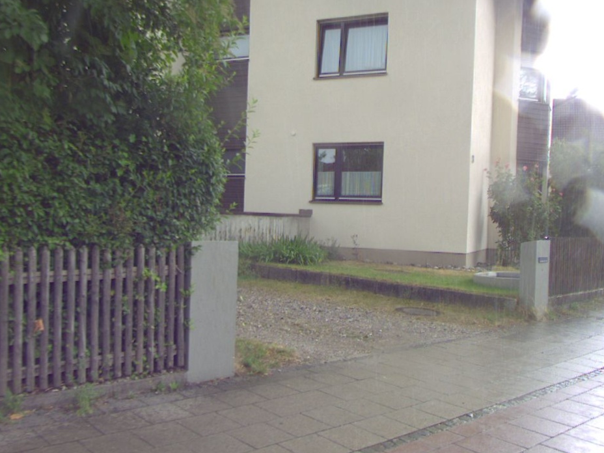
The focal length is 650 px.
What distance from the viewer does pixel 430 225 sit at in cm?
1489

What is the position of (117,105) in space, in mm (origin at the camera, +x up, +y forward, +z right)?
(930, 5079, -1475)

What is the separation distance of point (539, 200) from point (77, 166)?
520 inches

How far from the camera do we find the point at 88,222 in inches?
188

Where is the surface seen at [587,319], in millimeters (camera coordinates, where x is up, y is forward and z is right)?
(-1343, 9923, 4236)

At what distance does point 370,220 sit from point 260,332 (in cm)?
849

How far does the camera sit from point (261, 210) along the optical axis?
540 inches

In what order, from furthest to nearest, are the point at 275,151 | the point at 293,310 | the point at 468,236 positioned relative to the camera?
the point at 275,151, the point at 468,236, the point at 293,310

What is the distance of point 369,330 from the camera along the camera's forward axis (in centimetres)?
809

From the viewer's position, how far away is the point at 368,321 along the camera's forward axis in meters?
8.77

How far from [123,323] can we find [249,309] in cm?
419

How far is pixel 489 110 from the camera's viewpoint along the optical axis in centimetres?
1714

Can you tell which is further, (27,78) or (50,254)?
(27,78)

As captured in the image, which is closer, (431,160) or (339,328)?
(339,328)

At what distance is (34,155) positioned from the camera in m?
4.59

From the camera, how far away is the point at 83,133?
4998 millimetres

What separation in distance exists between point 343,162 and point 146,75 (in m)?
12.0

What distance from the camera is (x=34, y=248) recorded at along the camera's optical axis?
14.6ft

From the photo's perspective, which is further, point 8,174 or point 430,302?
point 430,302

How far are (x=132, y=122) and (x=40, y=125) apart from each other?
1.06m

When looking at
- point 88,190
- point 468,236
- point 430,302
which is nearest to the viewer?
point 88,190

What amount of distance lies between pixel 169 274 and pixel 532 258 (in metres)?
6.49

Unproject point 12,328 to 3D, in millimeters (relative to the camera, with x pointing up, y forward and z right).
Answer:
(-679, 4353, -2012)
